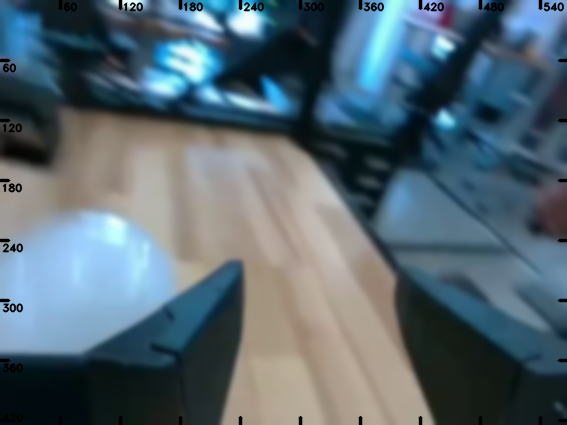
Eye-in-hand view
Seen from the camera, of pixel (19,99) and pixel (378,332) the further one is pixel (378,332).
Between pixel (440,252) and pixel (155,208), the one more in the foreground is pixel (155,208).
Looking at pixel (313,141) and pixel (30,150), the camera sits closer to pixel (30,150).
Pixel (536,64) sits 267.4 centimetres from the camera.
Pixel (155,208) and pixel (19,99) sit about 23.8 centimetres from each other.
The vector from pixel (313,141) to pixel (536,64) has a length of 280.1 centimetres.
